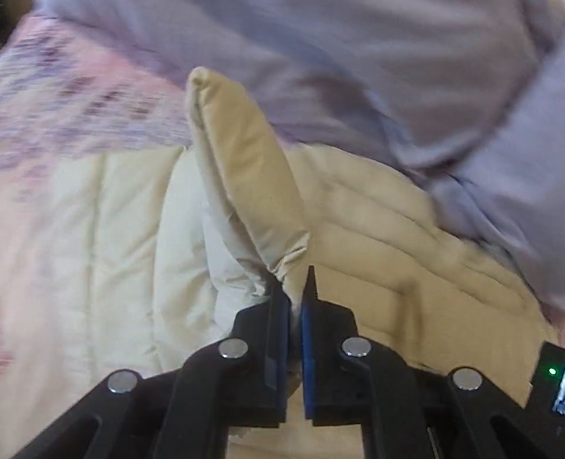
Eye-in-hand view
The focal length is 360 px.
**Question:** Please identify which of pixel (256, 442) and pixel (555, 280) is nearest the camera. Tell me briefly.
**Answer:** Pixel (256, 442), I think.

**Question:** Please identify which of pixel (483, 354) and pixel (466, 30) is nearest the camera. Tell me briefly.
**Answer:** Pixel (466, 30), I think.

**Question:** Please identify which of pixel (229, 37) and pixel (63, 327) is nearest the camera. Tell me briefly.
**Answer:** Pixel (63, 327), I think.

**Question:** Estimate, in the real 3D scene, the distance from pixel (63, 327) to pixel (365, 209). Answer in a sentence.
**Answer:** I get 0.30 m.

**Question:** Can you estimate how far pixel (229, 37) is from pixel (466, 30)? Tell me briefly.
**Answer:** Estimated: 0.23 m.

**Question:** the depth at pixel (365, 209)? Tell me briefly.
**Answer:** Roughly 0.36 m from the viewpoint.

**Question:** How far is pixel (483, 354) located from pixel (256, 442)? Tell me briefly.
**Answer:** About 0.32 m, straight-line.

